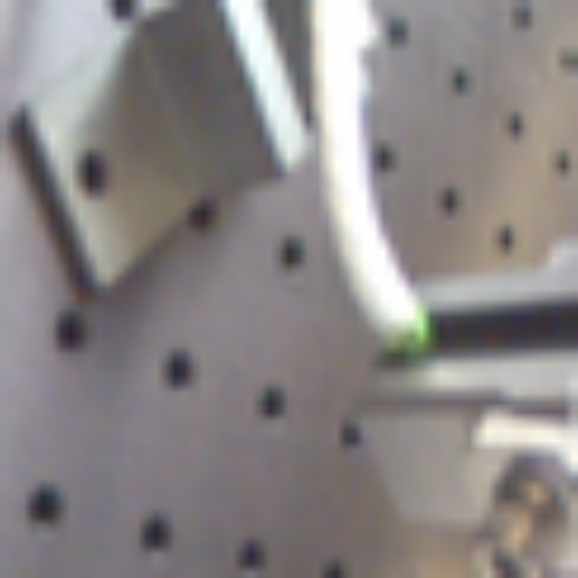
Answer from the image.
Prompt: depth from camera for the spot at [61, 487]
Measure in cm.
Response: About 17.6 cm.

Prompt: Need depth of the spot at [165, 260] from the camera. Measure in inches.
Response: Close to 7.6 in.

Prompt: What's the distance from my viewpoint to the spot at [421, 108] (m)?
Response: 0.245 m.

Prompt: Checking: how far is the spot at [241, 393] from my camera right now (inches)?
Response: The spot at [241, 393] sits about 8.0 in away.

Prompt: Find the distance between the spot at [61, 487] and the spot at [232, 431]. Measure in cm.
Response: roughly 4.0 cm

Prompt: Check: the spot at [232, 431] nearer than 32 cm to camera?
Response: Yes

